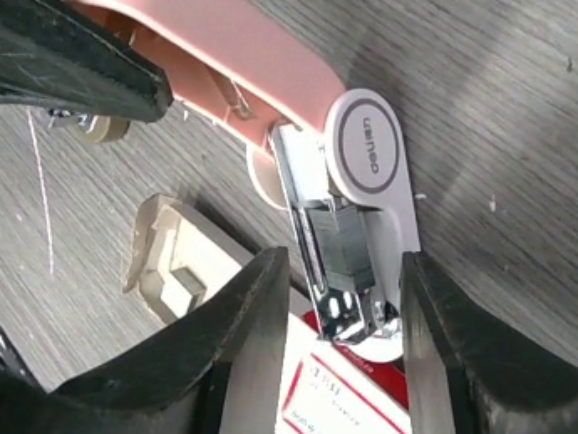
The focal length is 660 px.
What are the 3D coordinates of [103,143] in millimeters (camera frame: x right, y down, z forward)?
(-66, -27, 241)

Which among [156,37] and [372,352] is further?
[372,352]

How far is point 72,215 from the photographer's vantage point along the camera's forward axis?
265 mm

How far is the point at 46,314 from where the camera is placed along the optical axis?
0.298 metres

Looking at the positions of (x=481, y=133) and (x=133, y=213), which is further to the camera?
(x=133, y=213)

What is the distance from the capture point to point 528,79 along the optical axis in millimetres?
130

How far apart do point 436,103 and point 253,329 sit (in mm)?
72

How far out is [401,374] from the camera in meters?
0.167

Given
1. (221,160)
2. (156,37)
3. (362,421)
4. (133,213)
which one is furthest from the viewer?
(133,213)

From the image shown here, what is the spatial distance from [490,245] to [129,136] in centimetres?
13.4

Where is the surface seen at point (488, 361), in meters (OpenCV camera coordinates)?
(0.025, 0.018, 0.082)

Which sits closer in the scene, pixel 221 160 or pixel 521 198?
pixel 521 198

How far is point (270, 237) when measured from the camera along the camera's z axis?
0.191 meters

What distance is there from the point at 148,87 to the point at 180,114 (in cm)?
9.1

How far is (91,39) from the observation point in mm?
110

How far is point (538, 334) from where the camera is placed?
0.460ft

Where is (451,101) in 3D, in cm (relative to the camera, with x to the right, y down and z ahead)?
(3.6, -2.6, 14.3)

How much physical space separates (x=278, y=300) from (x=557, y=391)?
9.1 cm

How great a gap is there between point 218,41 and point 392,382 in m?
0.095

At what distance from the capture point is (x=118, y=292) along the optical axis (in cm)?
25.4

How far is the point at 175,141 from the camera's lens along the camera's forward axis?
21.2cm

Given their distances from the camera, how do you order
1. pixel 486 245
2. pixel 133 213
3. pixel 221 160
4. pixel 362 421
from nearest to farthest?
1. pixel 486 245
2. pixel 362 421
3. pixel 221 160
4. pixel 133 213

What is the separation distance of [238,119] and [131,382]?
0.252 feet
